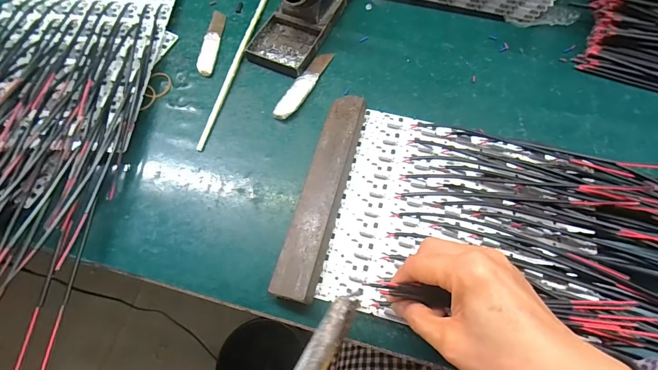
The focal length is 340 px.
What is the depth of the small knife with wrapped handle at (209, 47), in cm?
40.8
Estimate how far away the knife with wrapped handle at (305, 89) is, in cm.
37.2
